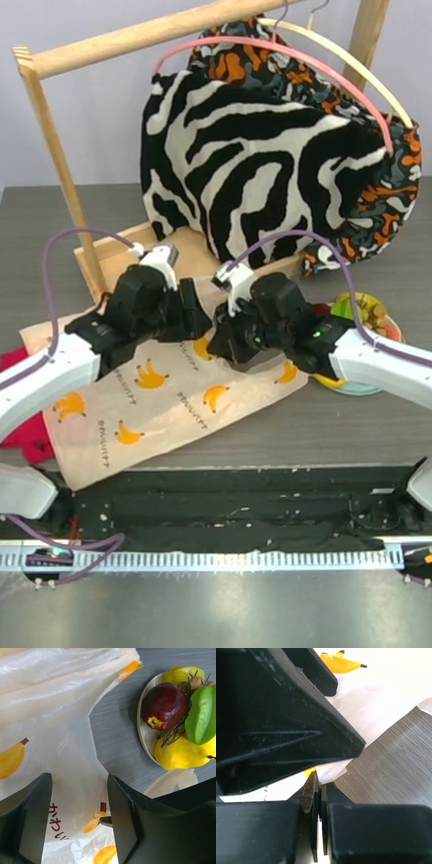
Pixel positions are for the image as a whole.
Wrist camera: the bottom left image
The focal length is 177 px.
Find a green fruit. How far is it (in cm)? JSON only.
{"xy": [205, 711], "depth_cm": 27.5}
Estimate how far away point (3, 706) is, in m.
0.162
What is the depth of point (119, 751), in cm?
32.8
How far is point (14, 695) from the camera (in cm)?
16.7
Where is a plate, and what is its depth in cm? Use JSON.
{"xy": [143, 734], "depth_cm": 33.9}
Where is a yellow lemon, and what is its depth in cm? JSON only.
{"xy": [184, 754], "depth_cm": 30.3}
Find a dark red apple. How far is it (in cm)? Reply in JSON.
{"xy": [163, 706], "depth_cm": 27.8}
